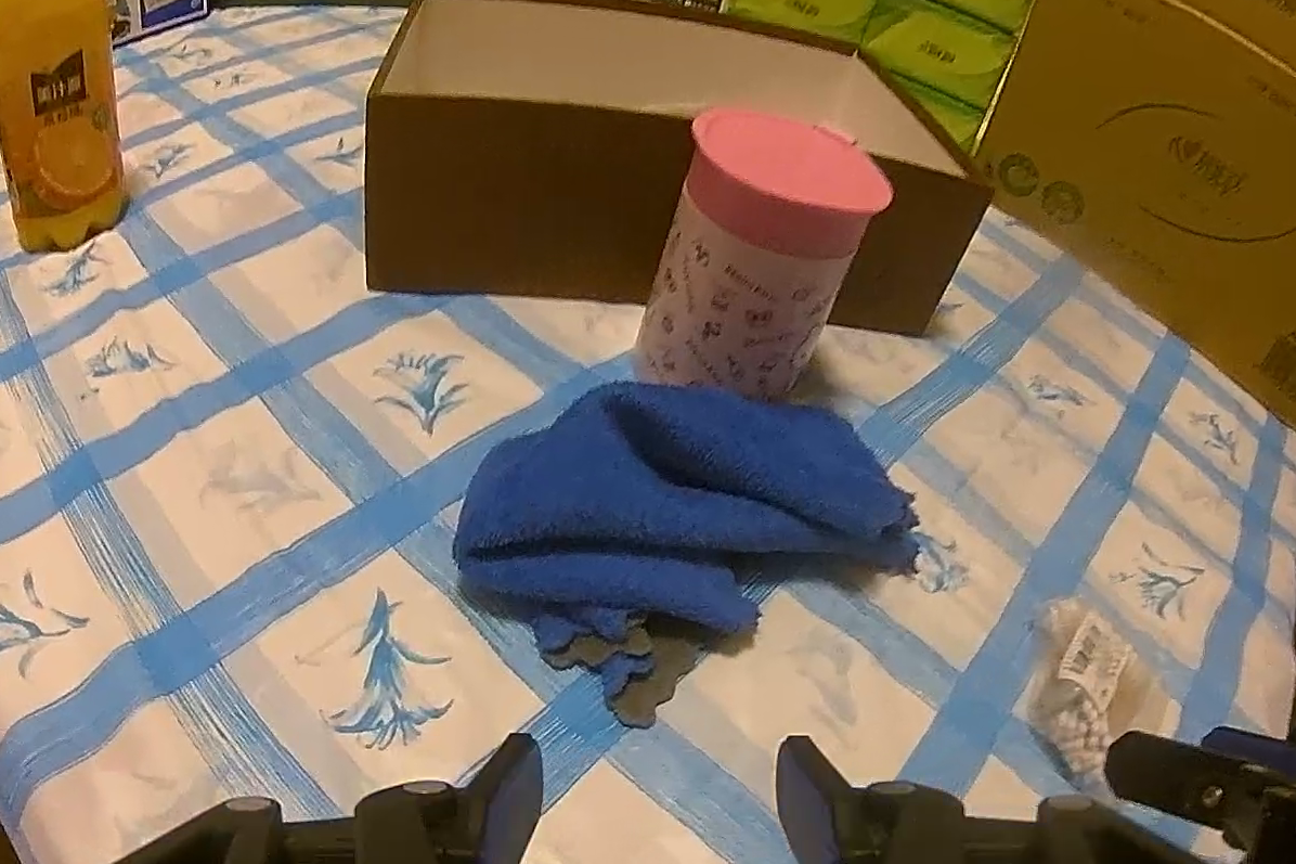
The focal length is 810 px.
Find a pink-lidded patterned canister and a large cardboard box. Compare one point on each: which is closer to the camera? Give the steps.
Pink-lidded patterned canister: pixel (760, 271), depth ~ 32.5 cm
Large cardboard box: pixel (1232, 116), depth ~ 45.3 cm
Comparison: 32.5 < 45.3
Closer to the camera: pink-lidded patterned canister
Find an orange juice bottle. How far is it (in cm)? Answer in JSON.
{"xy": [47, 88], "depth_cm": 30.8}
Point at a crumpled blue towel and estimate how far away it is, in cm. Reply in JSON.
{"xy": [685, 511], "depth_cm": 30.7}
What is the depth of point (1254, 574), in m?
0.41
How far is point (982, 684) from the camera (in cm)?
33.2
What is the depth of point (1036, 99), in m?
0.57
